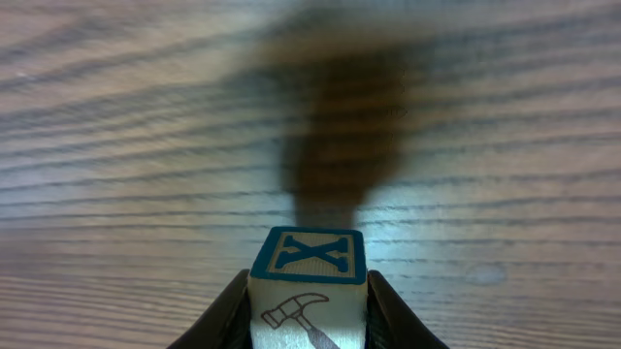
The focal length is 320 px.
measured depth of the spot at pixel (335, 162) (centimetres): 11.0
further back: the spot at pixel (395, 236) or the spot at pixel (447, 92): spot at pixel (395, 236)
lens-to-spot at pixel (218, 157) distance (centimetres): 11.6
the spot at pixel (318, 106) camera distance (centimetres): 10.3
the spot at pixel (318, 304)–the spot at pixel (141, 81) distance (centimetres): 9.3
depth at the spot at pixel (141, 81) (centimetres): 10.8
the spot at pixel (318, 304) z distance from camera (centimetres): 7.8
